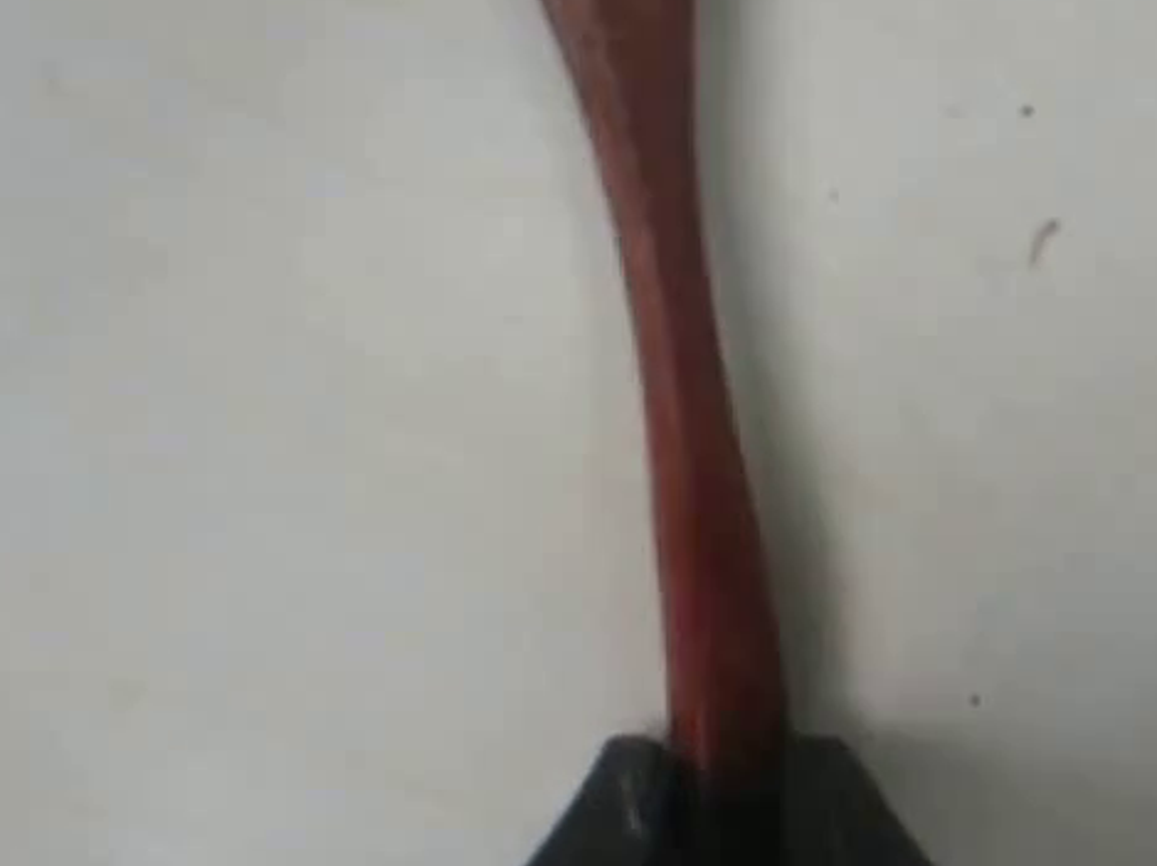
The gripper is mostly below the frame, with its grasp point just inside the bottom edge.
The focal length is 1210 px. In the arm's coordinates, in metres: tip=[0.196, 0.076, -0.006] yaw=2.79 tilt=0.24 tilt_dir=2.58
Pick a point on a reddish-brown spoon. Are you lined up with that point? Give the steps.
Reddish-brown spoon: pixel (622, 16)
Where the gripper would land: (730, 825)
Error right in the image ≈ -0.010 m
Error up in the image ≈ 0.074 m
Image right, in the arm's axes = (cos(yaw), sin(yaw)) = (cos(2.79), sin(2.79)) = (-0.939, 0.344)
Image up, in the arm's axes = (-sin(yaw), cos(yaw)) = (-0.344, -0.939)
Move = error right * image right + error up * image up = -0.010 * (-0.939, 0.344) + 0.074 * (-0.344, -0.939) = (-0.016, -0.073) m
Target = tip + move = (0.196, 0.076) + (-0.016, -0.073) = (0.180, 0.003) m
Length of the move = sqrt((-0.016)^2 + (-0.073)^2) = 0.075 m
Lined up (within 0.02 m)? 0.075 >= 0.02, so no
